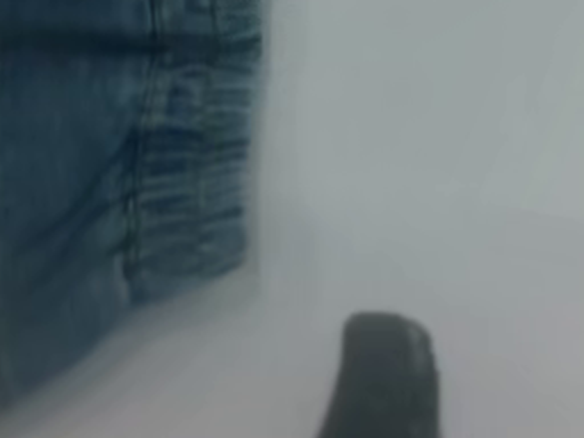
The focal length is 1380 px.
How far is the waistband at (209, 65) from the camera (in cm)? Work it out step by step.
Real size ≈ 4.0 cm
Edges: (155, 61), (257, 70)
Size in the image = √((257 - 155)² + (70 - 61)²) = 102 px
Depth = focal length × real size / size in the image = 1380 × 4.0 / 102 = 54.1 cm
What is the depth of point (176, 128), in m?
0.519
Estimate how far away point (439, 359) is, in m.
0.468
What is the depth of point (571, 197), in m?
0.502
